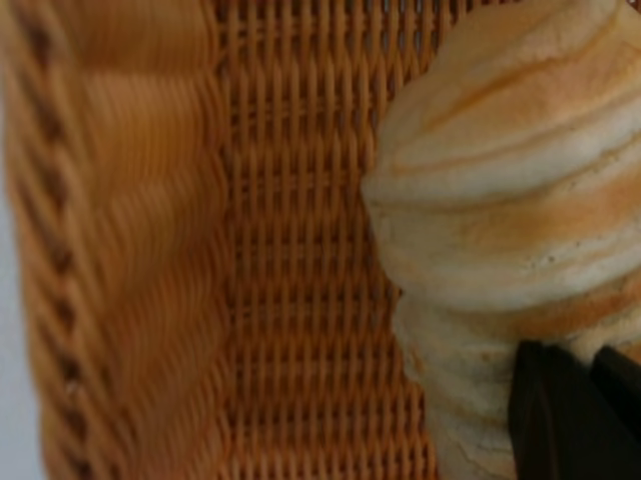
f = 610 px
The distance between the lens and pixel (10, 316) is 8.8in.
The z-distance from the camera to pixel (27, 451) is 9.4in.
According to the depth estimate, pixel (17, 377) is 9.1in from the camera.
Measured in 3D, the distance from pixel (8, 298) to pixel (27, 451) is 2.5in.
